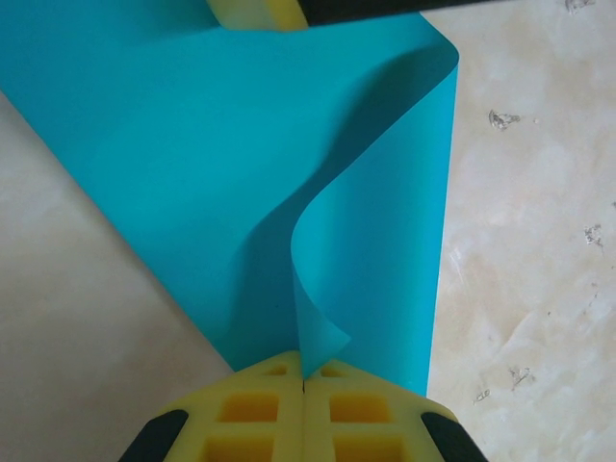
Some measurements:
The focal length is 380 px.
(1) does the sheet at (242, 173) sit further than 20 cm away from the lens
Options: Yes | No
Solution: No
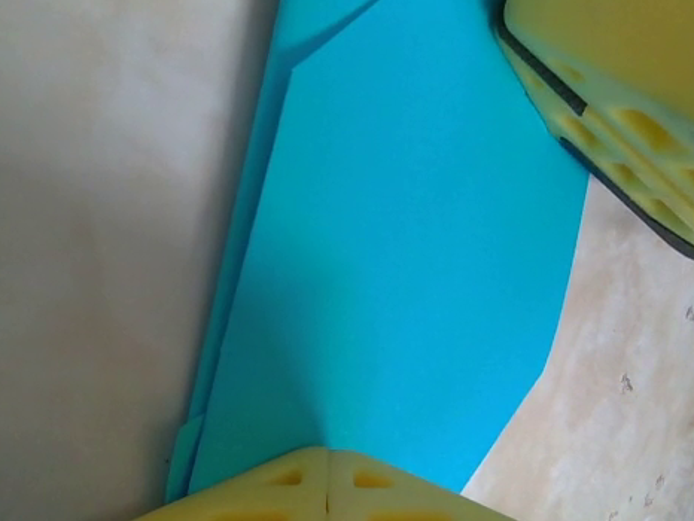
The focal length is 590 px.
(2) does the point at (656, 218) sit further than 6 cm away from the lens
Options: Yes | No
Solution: Yes
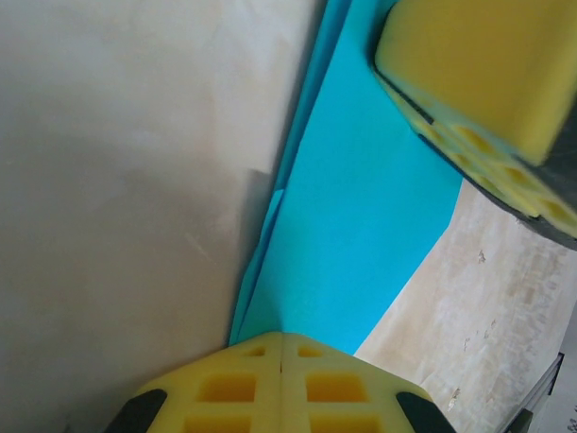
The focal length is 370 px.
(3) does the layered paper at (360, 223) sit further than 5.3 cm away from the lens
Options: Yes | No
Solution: Yes
